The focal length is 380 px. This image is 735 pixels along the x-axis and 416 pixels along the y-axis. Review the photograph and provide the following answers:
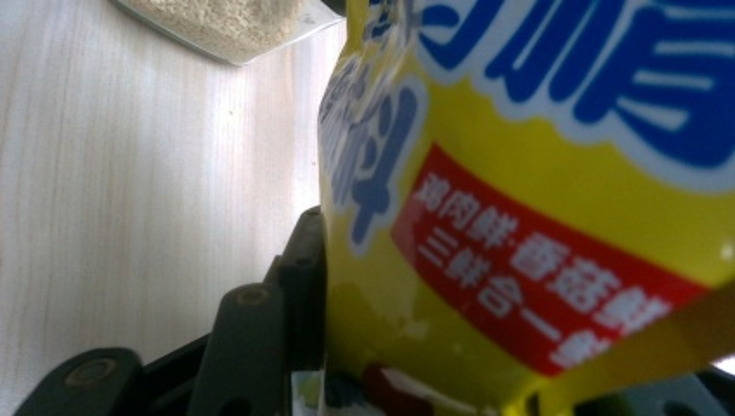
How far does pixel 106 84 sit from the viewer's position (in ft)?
0.438

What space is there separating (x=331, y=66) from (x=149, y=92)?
0.126 m

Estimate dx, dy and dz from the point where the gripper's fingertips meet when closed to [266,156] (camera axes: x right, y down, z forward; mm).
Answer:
(-60, -33, 81)

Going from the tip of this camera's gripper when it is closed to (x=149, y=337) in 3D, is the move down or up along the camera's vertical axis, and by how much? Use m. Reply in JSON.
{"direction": "down", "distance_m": 0.042}

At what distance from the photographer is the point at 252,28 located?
5.81 inches

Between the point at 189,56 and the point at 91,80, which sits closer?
the point at 91,80

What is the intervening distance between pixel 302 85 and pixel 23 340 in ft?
0.554

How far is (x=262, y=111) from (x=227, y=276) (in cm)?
8.4

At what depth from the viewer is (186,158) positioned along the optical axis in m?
0.157

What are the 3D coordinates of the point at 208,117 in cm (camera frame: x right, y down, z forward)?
(-7.0, -4.0, 16.7)

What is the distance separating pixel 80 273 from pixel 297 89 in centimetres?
14.1

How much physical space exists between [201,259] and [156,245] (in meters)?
0.020

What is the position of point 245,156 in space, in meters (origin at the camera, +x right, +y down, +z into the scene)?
(-0.059, -0.025, 0.182)

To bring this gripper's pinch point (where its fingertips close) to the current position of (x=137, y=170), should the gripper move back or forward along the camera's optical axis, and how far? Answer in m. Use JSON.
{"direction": "forward", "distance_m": 0.028}

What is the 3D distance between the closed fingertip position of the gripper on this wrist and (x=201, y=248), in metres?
0.093

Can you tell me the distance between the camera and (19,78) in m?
0.114

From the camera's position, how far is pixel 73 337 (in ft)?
0.396

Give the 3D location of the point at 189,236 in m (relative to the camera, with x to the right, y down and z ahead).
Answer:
(-0.073, 0.012, 0.156)

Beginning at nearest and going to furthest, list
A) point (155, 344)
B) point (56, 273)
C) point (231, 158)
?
1. point (56, 273)
2. point (155, 344)
3. point (231, 158)

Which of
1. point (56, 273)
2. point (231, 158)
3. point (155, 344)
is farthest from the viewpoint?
point (231, 158)

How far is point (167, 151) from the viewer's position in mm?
150

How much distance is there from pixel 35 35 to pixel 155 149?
0.048 metres

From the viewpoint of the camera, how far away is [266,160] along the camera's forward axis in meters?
0.193

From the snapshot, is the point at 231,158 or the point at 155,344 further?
the point at 231,158

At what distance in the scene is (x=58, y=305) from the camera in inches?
4.65

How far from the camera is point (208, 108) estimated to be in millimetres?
167

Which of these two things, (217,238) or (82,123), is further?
(217,238)
